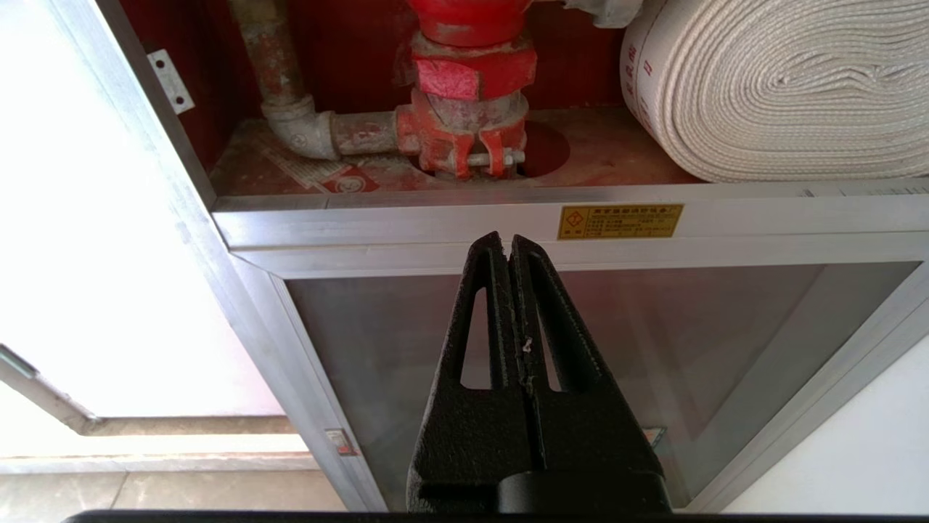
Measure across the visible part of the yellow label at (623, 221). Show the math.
True size ≈ 9.1 cm
Edge pixels: (560, 223), (679, 220)
Apparent size = √((679 − 560)² + (223 − 220)²) = 119 px
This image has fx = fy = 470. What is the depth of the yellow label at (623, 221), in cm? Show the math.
Depth = focal length × true size ÷ apparent size = 470 × 9.1 ÷ 119 = 35.9 cm
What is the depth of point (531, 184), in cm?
37.9
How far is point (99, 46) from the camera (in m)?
0.265
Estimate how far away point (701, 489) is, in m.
0.799
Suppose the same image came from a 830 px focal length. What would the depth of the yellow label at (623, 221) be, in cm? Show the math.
Depth = focal length × true size ÷ apparent size = 830 × 9.1 ÷ 119 = 63.5 cm
